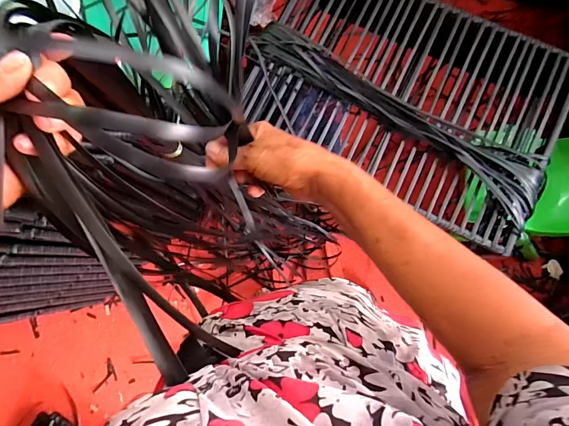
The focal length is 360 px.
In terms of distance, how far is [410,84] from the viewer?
824mm

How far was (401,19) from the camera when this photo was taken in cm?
83.9

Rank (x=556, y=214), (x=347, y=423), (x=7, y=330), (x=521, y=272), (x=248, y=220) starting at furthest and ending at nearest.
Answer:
(x=7, y=330) > (x=521, y=272) > (x=556, y=214) > (x=248, y=220) > (x=347, y=423)

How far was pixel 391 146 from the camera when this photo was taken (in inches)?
31.23

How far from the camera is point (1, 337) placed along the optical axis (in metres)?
1.308

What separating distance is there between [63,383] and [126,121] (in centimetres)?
142.6

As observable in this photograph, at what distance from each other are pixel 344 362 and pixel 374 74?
72.1cm

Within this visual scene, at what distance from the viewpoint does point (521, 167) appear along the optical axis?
769mm

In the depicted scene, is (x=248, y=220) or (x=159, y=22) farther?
(x=248, y=220)

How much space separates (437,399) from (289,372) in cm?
12.4

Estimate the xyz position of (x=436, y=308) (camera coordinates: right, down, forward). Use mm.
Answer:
(120, 75, 285)

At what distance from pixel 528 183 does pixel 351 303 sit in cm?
59.1

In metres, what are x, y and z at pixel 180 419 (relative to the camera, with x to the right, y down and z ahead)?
(-0.058, 0.115, 0.207)

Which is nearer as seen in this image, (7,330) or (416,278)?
(416,278)

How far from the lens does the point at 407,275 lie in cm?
29.5

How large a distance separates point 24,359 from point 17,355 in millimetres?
32

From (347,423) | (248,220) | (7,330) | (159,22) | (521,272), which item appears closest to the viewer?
(347,423)

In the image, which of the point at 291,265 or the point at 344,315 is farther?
the point at 291,265

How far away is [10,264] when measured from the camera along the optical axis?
0.702 metres

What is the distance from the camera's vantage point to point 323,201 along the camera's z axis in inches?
12.71

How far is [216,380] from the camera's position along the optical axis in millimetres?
260

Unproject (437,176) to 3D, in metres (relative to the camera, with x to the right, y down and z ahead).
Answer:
(0.331, -0.080, 0.774)

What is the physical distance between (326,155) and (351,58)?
61.5 cm
